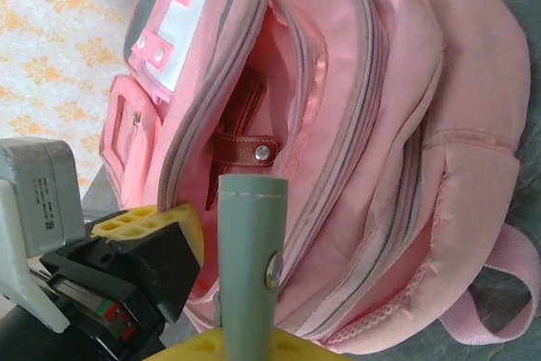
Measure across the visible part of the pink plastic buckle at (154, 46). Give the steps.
Real size ≈ 2.6 cm
Edges: (145, 61), (160, 38)
Size in pixels = sqrt((160 - 145)^2 + (61 - 38)^2) = 27 px
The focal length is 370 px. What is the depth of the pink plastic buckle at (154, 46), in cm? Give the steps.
Distance from the camera = focal length * real size / size in pixels = 370 * 2.6 / 27 = 35.6 cm
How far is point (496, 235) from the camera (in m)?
0.170
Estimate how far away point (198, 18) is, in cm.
28.2
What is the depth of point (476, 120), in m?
0.165
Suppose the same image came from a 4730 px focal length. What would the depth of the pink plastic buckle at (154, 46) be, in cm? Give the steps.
Distance from the camera = focal length * real size / size in pixels = 4730 * 2.6 / 27 = 455.5 cm
